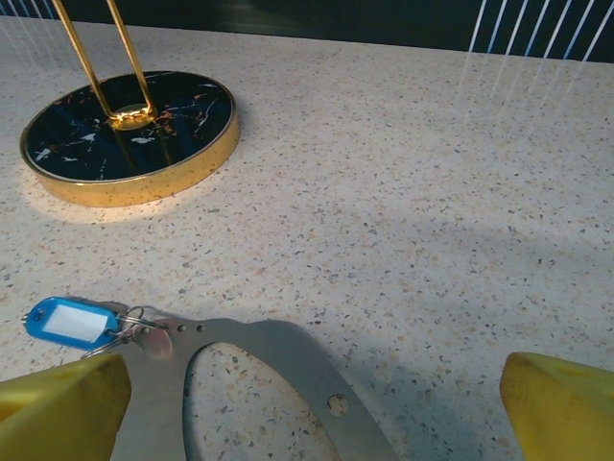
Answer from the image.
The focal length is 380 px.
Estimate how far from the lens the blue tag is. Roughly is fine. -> around 0.19 meters
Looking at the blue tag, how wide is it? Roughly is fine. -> around 0.02 meters
